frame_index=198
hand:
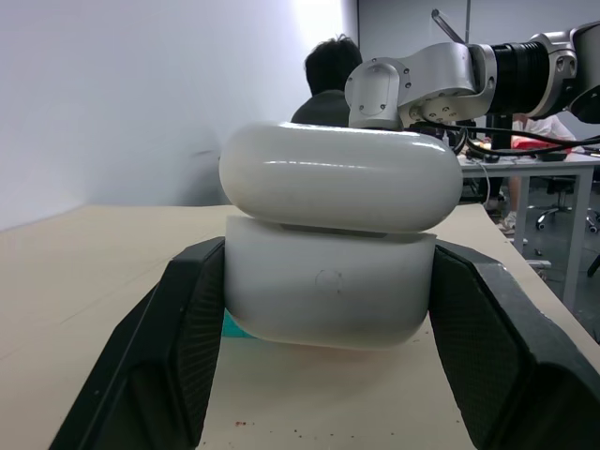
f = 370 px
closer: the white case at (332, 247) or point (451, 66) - The white case at (332, 247)
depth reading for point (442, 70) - 29.4 centimeters
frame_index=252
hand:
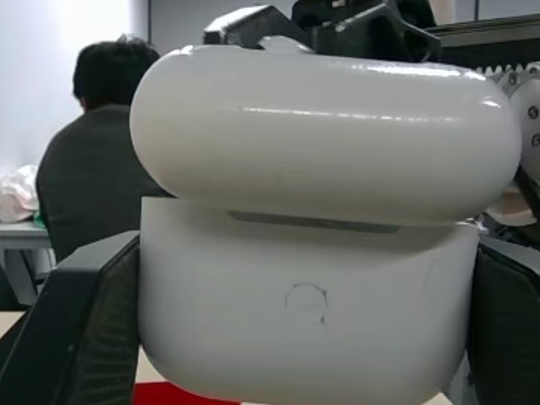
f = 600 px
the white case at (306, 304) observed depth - 8.5 centimeters
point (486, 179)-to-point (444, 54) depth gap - 9.9 centimeters
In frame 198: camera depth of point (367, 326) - 8.3 centimeters
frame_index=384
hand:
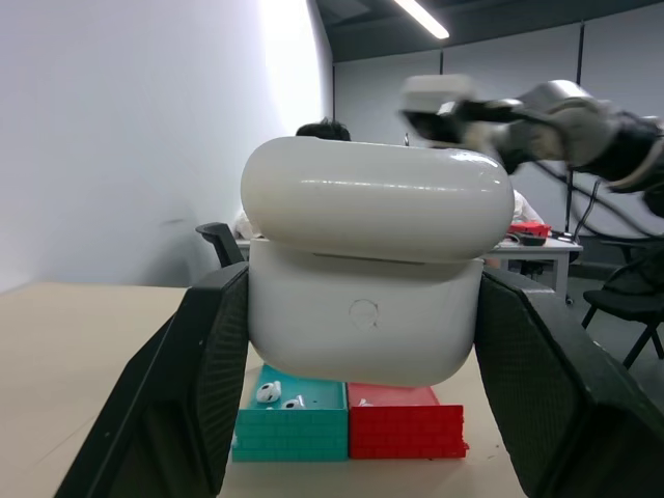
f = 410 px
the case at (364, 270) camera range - 8.5 centimeters
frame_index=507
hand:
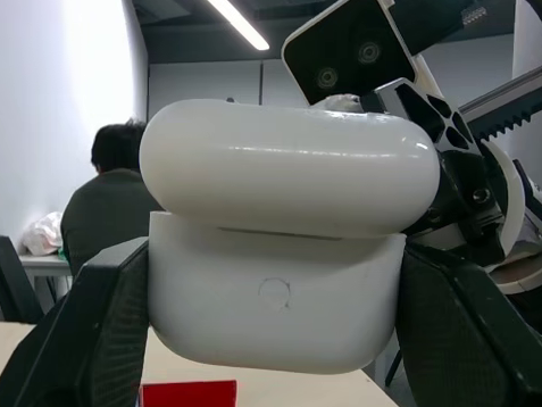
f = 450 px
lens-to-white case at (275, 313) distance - 8.7 centimeters
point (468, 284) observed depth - 7.4 centimeters
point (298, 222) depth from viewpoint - 7.9 centimeters
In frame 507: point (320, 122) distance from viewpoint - 7.9 centimeters
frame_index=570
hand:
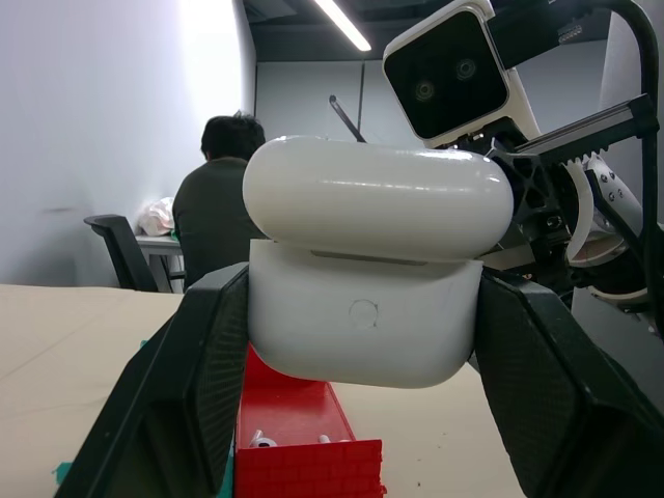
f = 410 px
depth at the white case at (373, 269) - 8.6 centimeters
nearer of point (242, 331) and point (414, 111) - Point (242, 331)
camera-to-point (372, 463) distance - 19.9 centimeters
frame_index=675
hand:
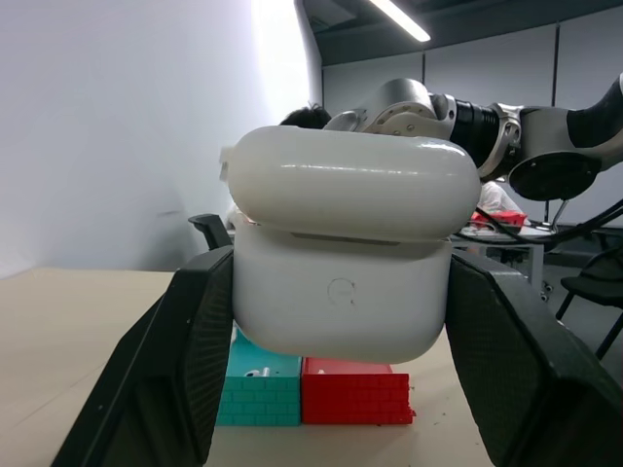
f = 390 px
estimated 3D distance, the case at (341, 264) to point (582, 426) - 5.1 centimeters
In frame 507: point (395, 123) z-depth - 8.3 centimeters
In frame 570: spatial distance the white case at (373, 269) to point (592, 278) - 20.4 centimeters
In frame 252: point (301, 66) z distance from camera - 8.0 centimeters
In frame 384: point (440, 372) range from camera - 8.6 centimeters
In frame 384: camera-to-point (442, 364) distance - 8.5 centimeters
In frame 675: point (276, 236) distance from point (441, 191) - 3.6 centimeters
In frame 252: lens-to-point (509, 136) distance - 7.8 centimeters
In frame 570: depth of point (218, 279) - 8.6 centimeters
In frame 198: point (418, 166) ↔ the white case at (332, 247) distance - 2.5 centimeters
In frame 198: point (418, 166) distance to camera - 7.6 centimeters
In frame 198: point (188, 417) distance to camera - 6.5 centimeters
